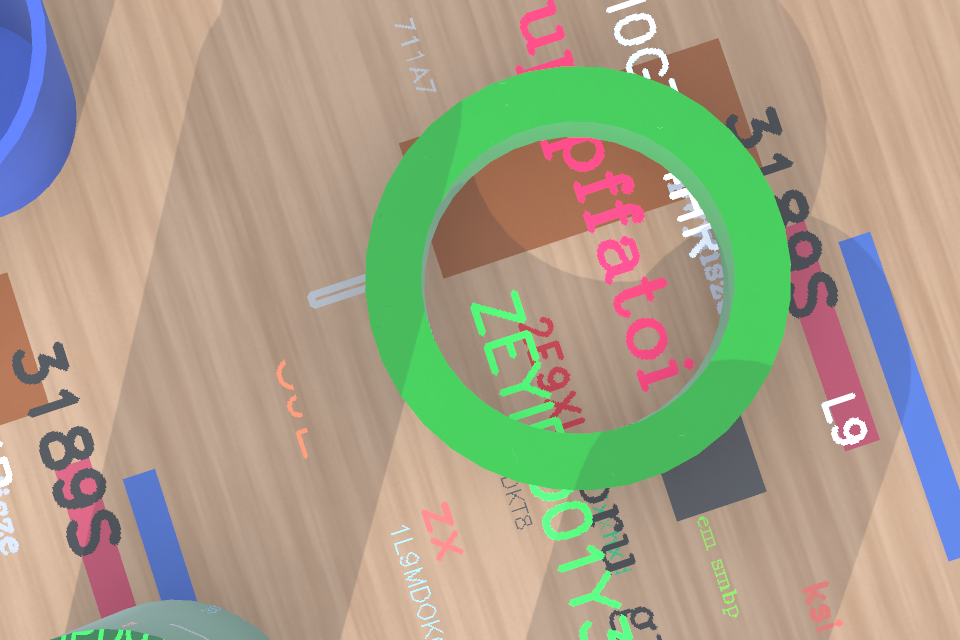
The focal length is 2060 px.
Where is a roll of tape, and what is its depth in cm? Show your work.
Pixel: (645, 131)
Edge pixels: (366, 278), (790, 278)
Size in the image = 790 − 366 = 424 px
True size ≈ 10.3 cm
Distance = focal length × true size / size in the image = 2060 × 10.3 / 424 = 50.0 cm
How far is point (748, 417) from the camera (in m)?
0.520
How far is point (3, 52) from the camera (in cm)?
52.4
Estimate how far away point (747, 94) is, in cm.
52.6
